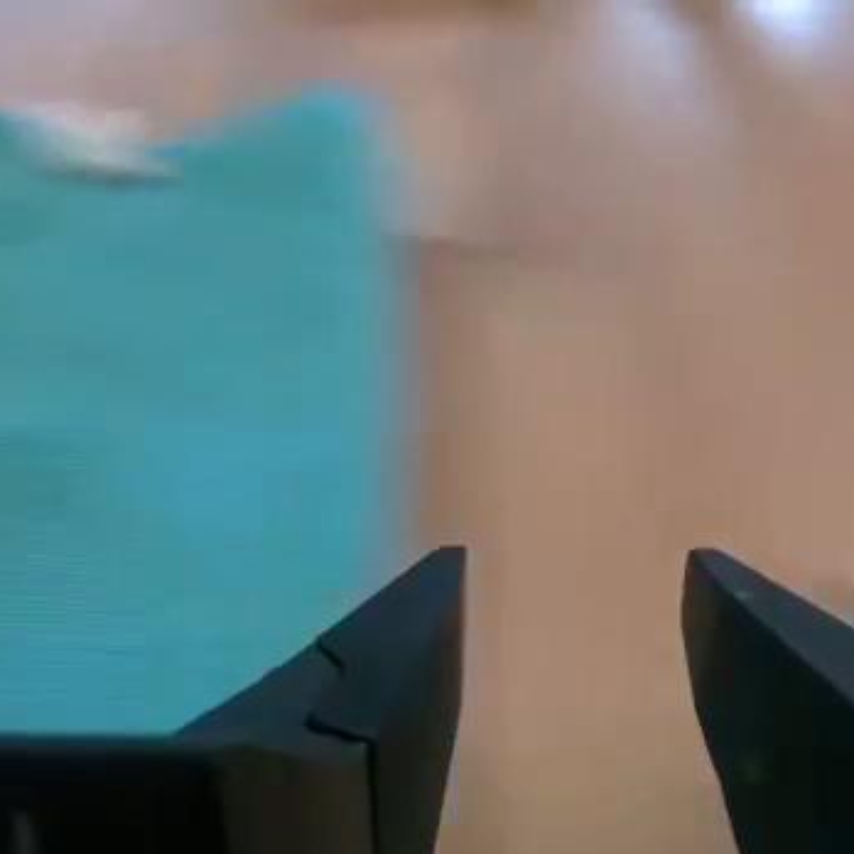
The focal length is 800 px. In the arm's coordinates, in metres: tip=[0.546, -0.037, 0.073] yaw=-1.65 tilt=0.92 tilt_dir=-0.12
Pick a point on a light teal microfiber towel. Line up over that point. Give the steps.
Light teal microfiber towel: at (92, 516)
Where the gripper would land: (536, 720)
Gap right in the picture ≈ -0.107 m
Gap up in the picture ≈ 0.046 m
Picture right, in the arm's axes = (cos(yaw), sin(yaw)) = (cos(-1.65), sin(-1.65)) = (-0.079, -0.997)
Picture up, in the arm's axes = (-sin(yaw), cos(yaw)) = (0.997, -0.079)
Move = gap right × picture right + gap up × picture up = -0.107 × (-0.079, -0.997) + 0.046 × (0.997, -0.079) = (0.054, 0.103) m
Target = tip + move = (0.546, -0.037) + (0.054, 0.103) = (0.600, 0.066) m
Distance to move = √(0.054² + 0.103²) = 0.116 m
Lined up before moving (within 0.02 m)? 0.116 ≥ 0.02, so no
